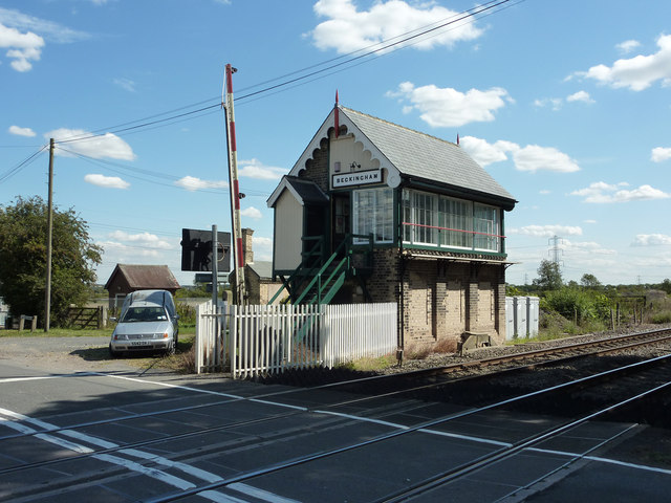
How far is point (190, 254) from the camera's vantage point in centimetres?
1402

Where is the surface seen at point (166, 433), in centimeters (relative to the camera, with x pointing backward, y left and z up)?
(-721, 209, -225)

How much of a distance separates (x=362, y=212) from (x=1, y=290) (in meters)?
25.3

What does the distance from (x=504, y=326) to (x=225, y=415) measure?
16.9 m

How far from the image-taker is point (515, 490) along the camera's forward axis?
5148 millimetres

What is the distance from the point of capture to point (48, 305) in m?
28.1

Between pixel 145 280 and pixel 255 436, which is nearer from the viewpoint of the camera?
pixel 255 436

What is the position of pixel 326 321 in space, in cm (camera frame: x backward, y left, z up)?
(-1409, 21, -168)

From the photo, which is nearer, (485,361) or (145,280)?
(485,361)

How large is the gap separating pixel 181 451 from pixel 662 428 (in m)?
5.97

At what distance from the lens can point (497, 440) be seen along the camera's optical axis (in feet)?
22.7

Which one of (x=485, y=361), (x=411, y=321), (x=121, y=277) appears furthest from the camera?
(x=121, y=277)

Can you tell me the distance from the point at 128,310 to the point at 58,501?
1308cm

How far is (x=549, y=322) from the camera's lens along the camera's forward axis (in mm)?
29938

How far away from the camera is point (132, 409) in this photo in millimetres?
8828

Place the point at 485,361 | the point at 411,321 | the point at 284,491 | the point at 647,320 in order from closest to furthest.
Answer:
the point at 284,491 < the point at 485,361 < the point at 411,321 < the point at 647,320

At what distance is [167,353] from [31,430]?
8892mm

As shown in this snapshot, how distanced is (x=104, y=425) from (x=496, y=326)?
17.6 meters

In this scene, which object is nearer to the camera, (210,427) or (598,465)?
(598,465)

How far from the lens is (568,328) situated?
29203mm

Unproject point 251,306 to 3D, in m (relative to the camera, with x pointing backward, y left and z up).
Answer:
(-12.69, 1.83, -1.20)

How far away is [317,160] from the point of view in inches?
793

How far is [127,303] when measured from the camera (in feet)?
59.3
